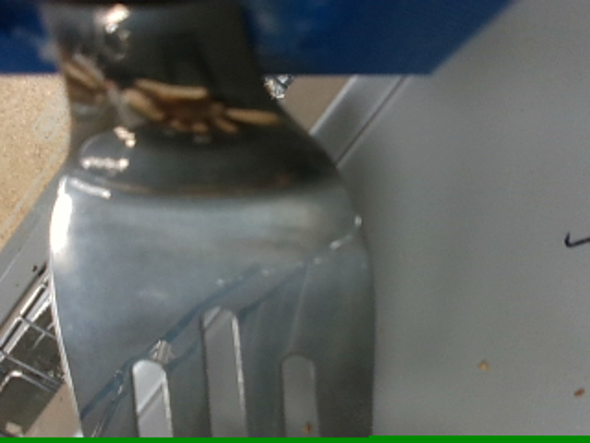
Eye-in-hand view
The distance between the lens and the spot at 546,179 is 0.137 m.
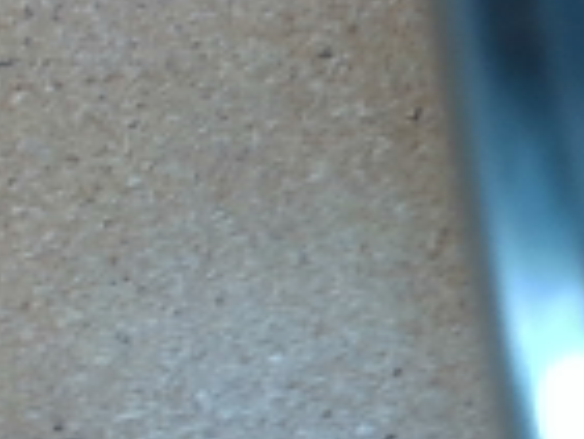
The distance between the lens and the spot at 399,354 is 0.278 m.
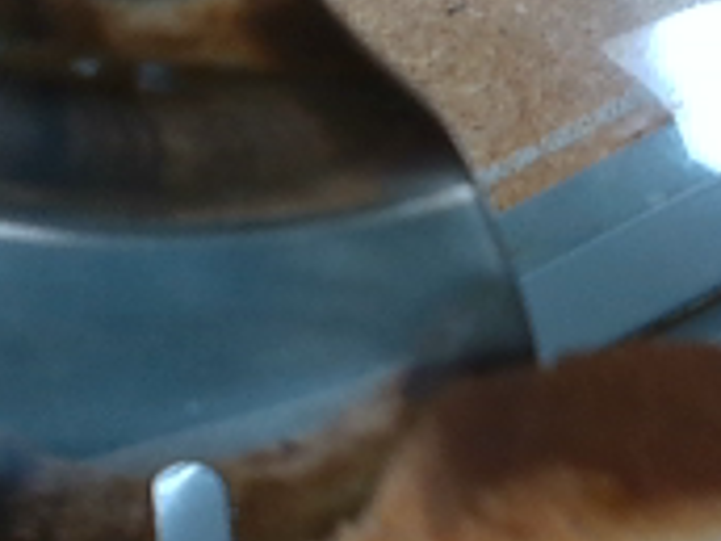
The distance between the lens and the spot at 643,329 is 0.170 m.
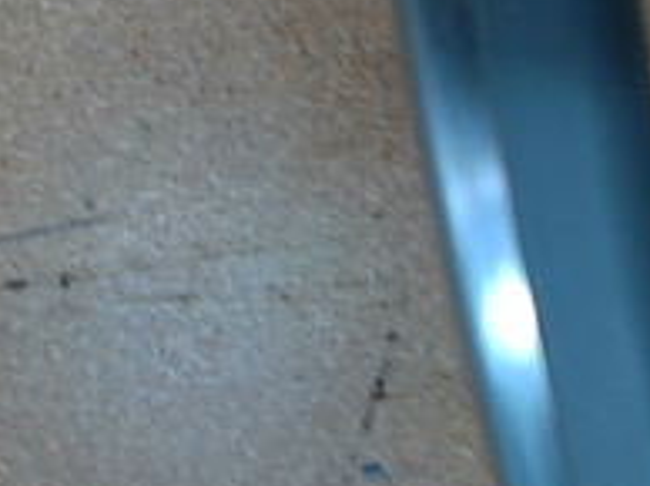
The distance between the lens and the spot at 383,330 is 0.266 m.
